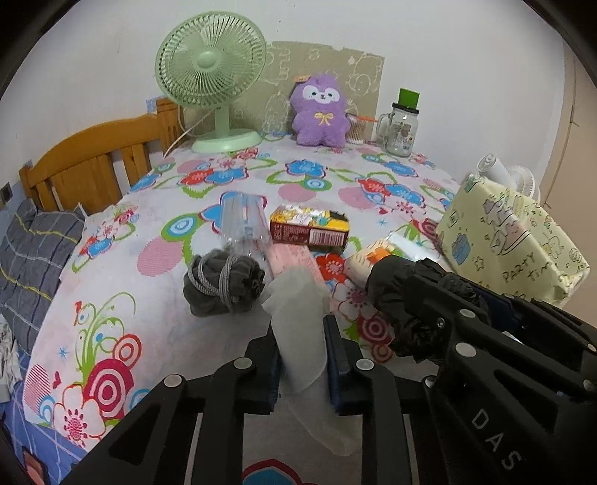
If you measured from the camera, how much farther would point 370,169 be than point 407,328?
29.4 cm
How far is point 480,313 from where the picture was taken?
7.0 cm
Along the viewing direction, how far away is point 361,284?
18.8 cm
